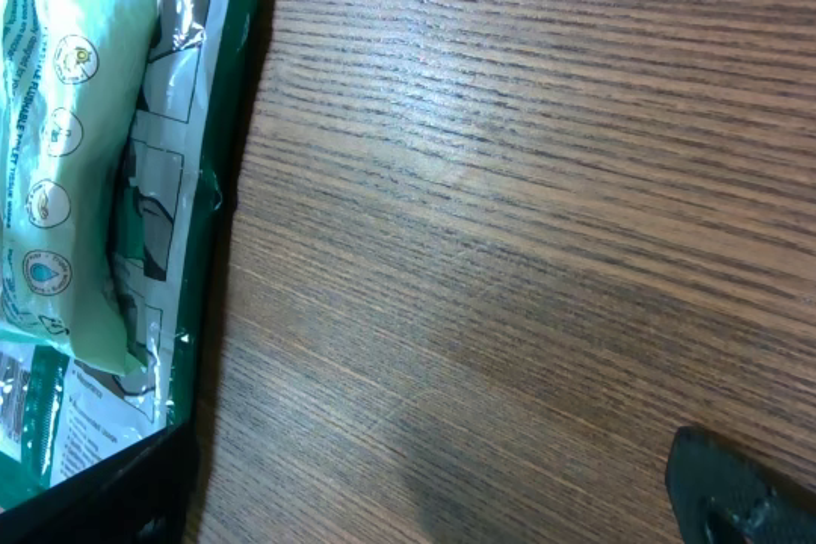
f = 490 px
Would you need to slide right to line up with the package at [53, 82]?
no
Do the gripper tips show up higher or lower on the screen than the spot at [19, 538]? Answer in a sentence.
The gripper tips are higher in the picture.
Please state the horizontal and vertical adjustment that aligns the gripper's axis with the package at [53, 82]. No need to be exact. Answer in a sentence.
Move the gripper 99 mm to the left and 63 mm up.
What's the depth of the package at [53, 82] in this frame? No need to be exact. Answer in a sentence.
The photo places the package at [53, 82] at a depth of 126 mm.
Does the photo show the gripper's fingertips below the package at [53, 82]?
Yes.
